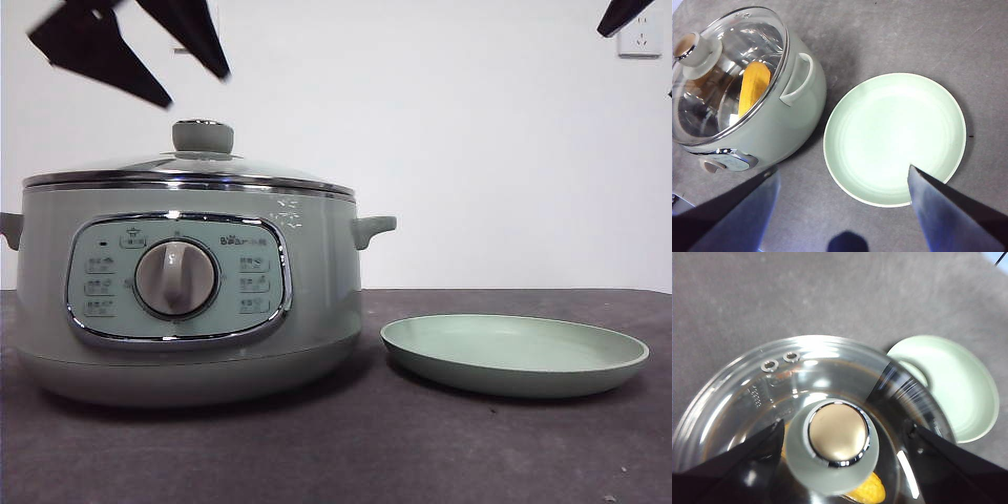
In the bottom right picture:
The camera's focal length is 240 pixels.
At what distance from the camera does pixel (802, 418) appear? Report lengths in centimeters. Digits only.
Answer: 17.1
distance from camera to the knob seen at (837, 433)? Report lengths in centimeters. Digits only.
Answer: 15.7
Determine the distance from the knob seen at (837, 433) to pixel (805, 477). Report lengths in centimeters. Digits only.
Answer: 3.6
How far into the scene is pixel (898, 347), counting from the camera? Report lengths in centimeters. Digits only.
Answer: 44.3
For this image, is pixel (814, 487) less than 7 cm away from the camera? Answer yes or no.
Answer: No
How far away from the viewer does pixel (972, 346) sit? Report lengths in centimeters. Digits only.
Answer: 49.4
